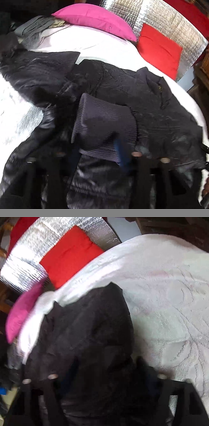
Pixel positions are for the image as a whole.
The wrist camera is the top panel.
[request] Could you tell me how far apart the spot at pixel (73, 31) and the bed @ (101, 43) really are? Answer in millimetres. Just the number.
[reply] 142
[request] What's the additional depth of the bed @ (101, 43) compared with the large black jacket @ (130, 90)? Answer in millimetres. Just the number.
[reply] 121
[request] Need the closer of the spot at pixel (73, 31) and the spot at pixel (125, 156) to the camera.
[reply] spot at pixel (125, 156)
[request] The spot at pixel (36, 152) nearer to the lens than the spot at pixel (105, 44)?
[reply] Yes
